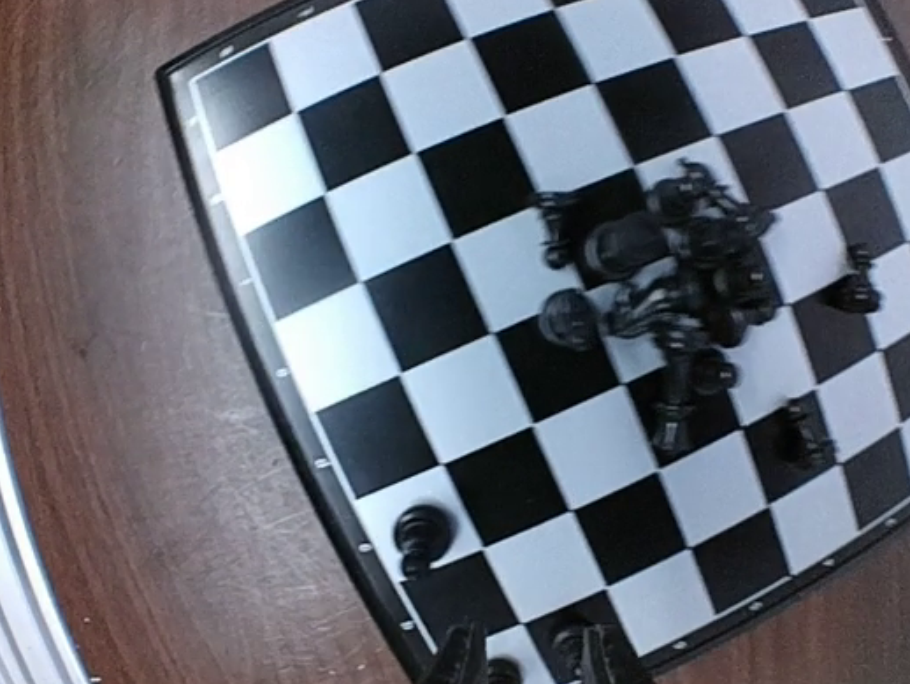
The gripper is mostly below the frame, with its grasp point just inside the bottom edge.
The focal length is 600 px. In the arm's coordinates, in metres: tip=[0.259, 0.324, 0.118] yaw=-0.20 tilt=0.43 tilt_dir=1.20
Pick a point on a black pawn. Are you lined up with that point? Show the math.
Black pawn: pixel (424, 533)
Where the gripper would land: (511, 508)
Error right in the image ≈ -0.028 m
Error up in the image ≈ -0.007 m
Image right, in the arm's axes = (cos(yaw), sin(yaw)) = (cos(-0.20), sin(-0.20)) = (0.980, -0.199)
Image up, in the arm's axes = (-sin(yaw), cos(yaw)) = (0.199, 0.980)
Move = error right · image right + error up · image up = -0.028 · (0.980, -0.199) + (-0.007) · (0.199, 0.980) = (-0.029, -0.001) m
New position = tip + move = (0.259, 0.324) + (-0.029, -0.001) = (0.230, 0.323) m
Distance to move = √((-0.029)² + (-0.001)²) = 0.029 m
Lined up (within 0.02 m)? 0.029 ≥ 0.02, so no
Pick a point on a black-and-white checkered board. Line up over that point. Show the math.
Black-and-white checkered board: pixel (373, 134)
Where the gripper would land: (511, 508)
Error right in the image ≈ -0.042 m
Error up in the image ≈ 0.122 m
Image right, in the arm's axes = (cos(yaw), sin(yaw)) = (cos(-0.20), sin(-0.20)) = (0.980, -0.199)
Image up, in the arm's axes = (-sin(yaw), cos(yaw)) = (0.199, 0.980)
Move = error right · image right + error up · image up = -0.042 · (0.980, -0.199) + 0.122 · (0.199, 0.980) = (-0.017, 0.128) m
New position = tip + move = (0.259, 0.324) + (-0.017, 0.128) = (0.242, 0.452) m
Distance to move = √((-0.017)² + 0.128²) = 0.129 m
Already lined up (within 0.02 m)? 0.129 ≥ 0.02, so no
